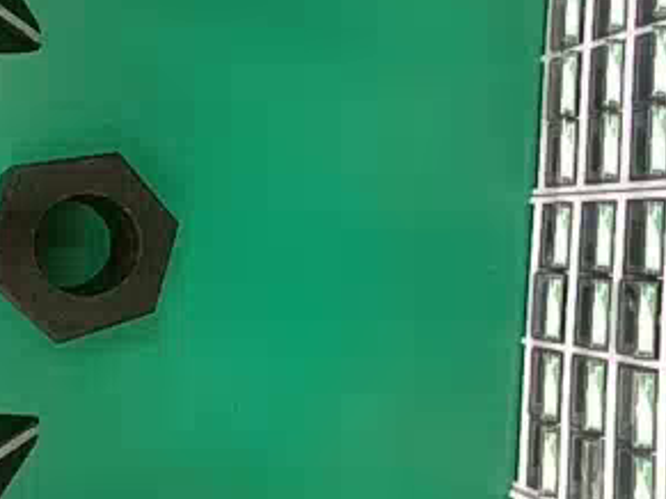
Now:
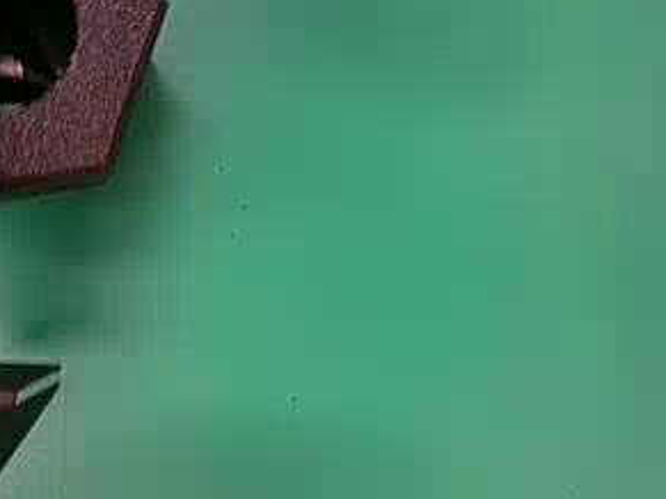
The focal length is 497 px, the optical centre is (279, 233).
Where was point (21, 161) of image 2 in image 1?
[113, 316]
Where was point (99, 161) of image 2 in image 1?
[150, 310]
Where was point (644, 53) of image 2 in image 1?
[420, 167]
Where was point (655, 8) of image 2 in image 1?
[424, 139]
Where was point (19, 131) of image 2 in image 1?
[111, 302]
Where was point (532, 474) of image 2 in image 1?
[375, 428]
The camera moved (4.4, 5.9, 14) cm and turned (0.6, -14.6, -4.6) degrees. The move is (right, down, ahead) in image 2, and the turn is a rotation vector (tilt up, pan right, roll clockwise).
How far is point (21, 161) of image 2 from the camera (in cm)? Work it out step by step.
Same point in image 1: (113, 316)
Lens distortion: small
With the camera's turn undone = (113, 316) rotated by (-0.6, 14.6, 4.6) degrees = (239, 309)
Parallax in x = 239 − 21 = 218 px
Pixels from centre = 239 − 279 = -40 px
Depth = (focal length × move right − pixels from centre × move ahead) ÷ parallax = (497 × 4.4 − (-40) × 14) ÷ 218 = (2186.8 − (-560)) ÷ 218 = 2746.8 ÷ 218 = 12.6 cm
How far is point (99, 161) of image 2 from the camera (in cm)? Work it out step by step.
Same point in image 1: (150, 310)
Lens distortion: small
With the camera's turn undone = (150, 310) rotated by (-0.6, 14.6, 4.6) degrees = (273, 307)
Parallax in x = 273 − 99 = 174 px
Pixels from centre = 273 − 279 = -6 px
Depth = (focal length × move right − pixels from centre × move ahead) ÷ parallax = (497 × 4.4 − (-6) × 14) ÷ 174 = (2186.8 − (-84)) ÷ 174 = 2270.8 ÷ 174 = 13.1 cm
